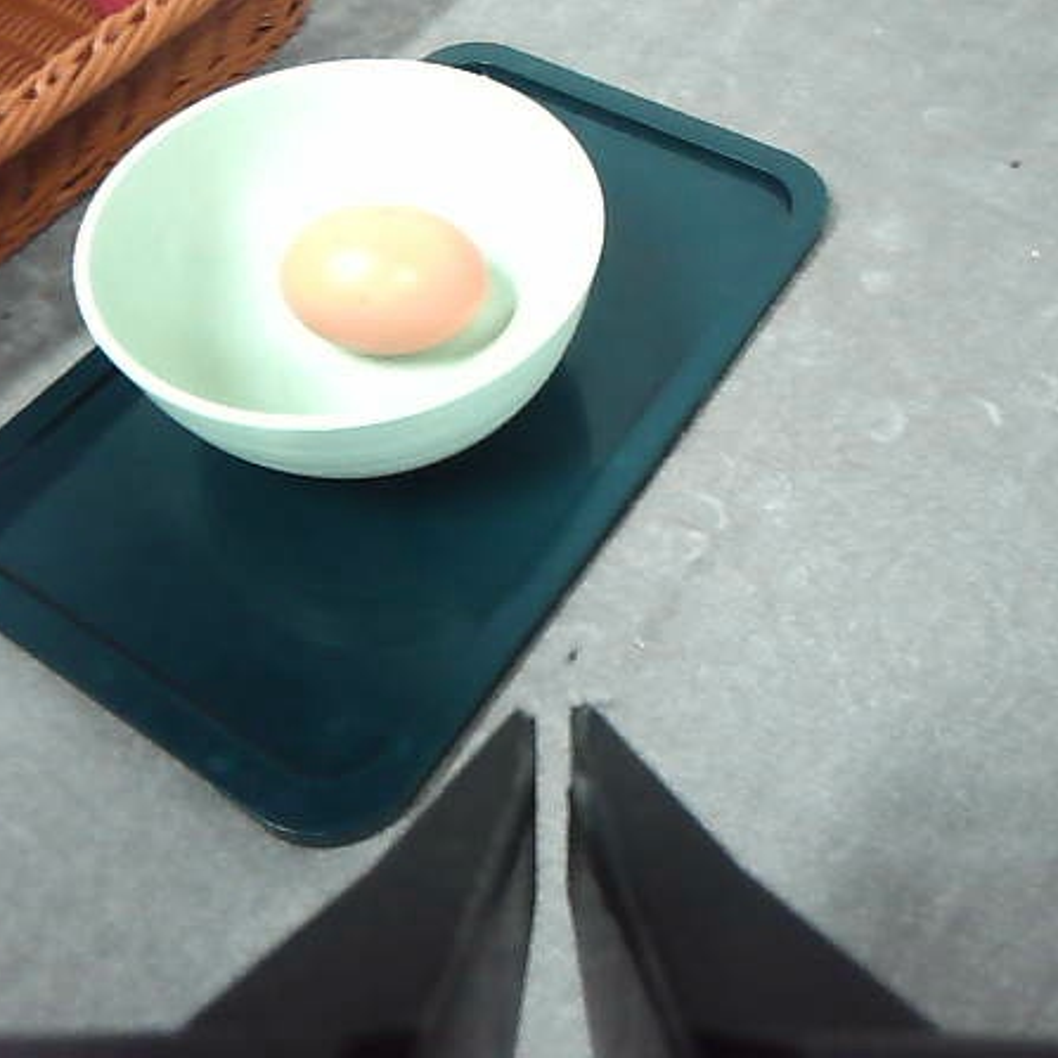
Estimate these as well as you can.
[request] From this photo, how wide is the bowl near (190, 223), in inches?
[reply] About 4.9 in.
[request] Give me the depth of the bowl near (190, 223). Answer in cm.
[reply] 29.4 cm.
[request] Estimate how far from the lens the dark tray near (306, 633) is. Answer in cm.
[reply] About 27.5 cm from the camera.
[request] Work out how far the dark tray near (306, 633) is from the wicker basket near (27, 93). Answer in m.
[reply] About 0.173 m, straight-line.
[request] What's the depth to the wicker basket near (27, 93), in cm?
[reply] I'd say 30.2 cm.
